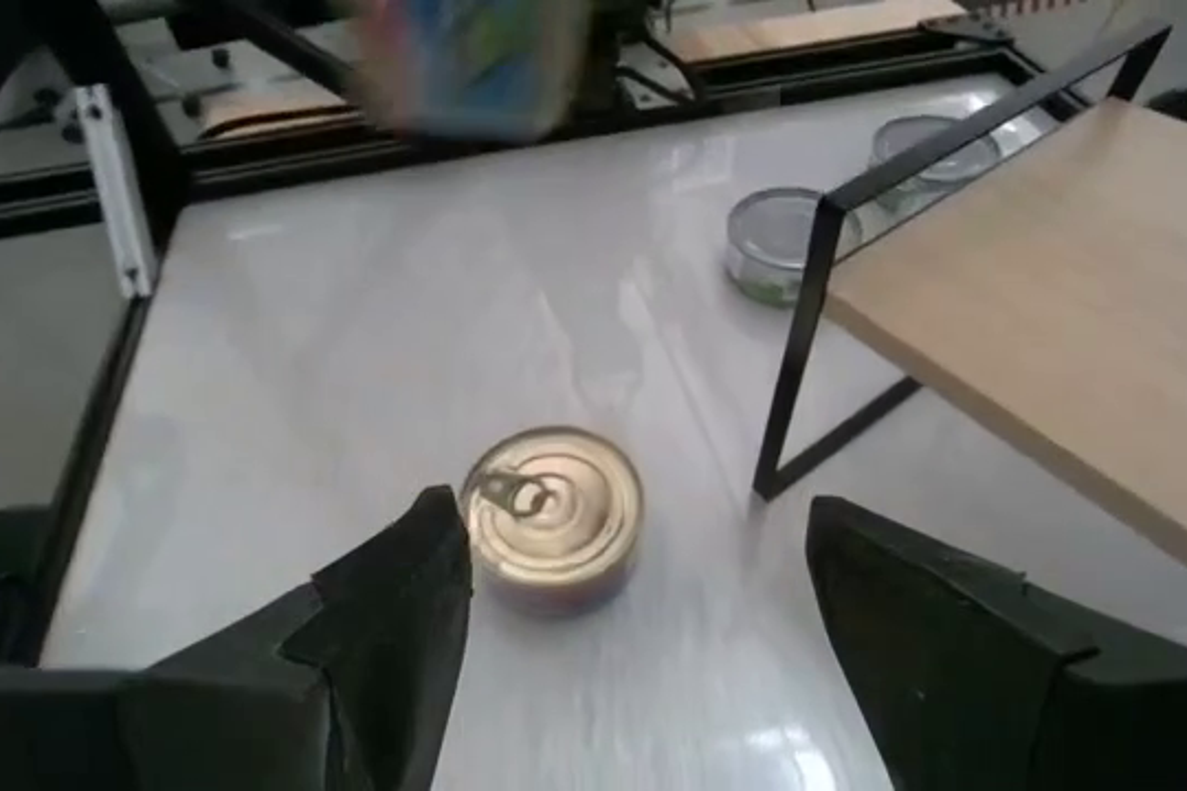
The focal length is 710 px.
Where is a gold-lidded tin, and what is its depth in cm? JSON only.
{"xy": [552, 510], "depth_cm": 33.0}
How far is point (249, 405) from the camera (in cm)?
45.0
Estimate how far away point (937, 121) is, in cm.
54.2
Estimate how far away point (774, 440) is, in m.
0.334
